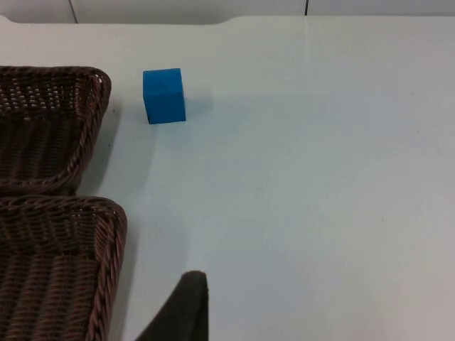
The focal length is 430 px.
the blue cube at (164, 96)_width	5 cm
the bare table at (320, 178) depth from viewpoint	50 cm
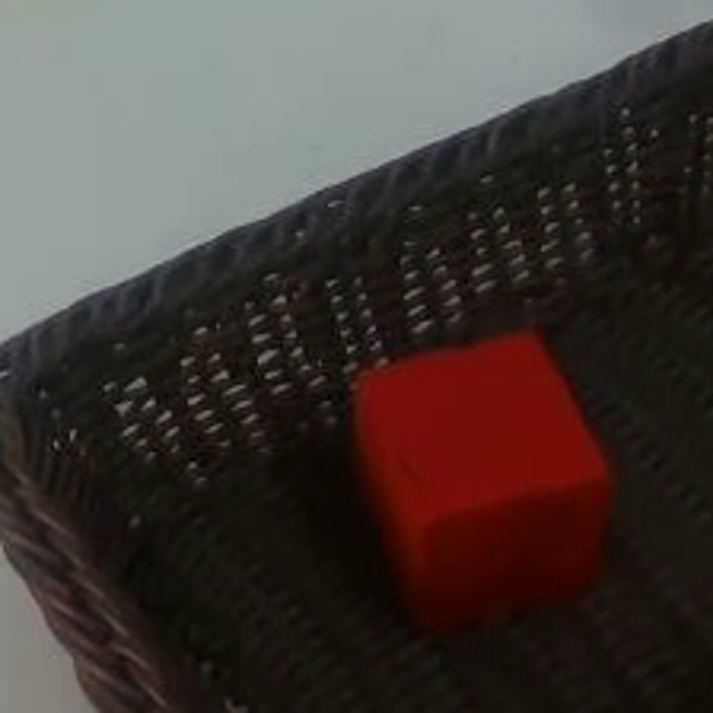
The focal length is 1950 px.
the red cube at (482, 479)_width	6 cm
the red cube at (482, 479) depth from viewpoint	47 cm
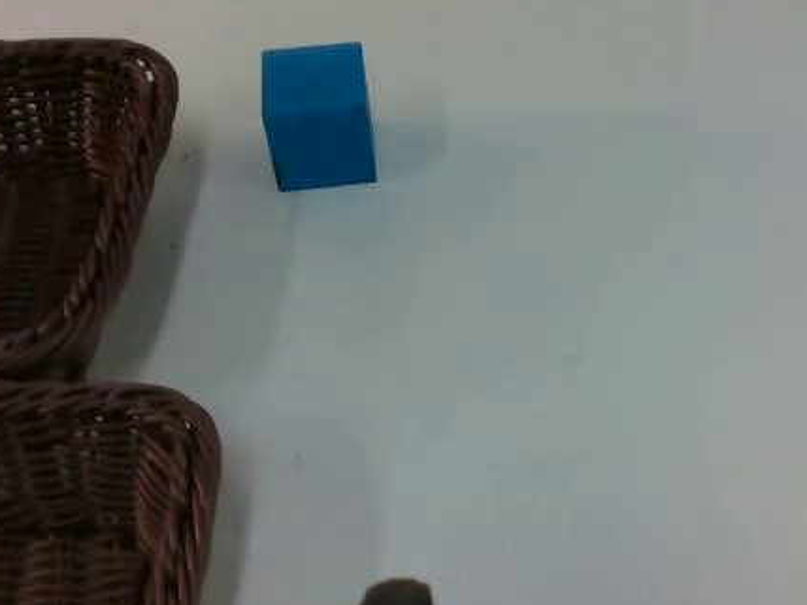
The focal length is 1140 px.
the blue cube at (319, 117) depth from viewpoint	54 cm
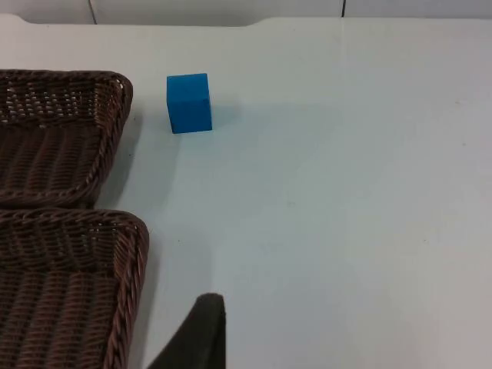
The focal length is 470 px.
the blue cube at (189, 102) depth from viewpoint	54 cm
